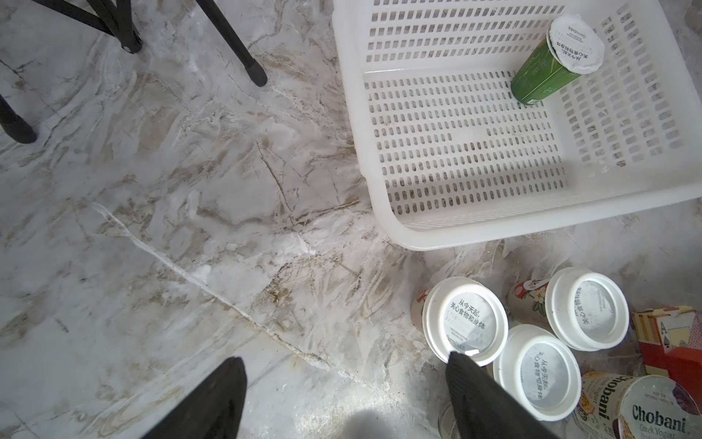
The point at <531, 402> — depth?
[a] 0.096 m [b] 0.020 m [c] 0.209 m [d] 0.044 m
c
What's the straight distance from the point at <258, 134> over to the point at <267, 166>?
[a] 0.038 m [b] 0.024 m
a
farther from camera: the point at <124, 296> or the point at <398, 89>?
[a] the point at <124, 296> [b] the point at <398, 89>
b
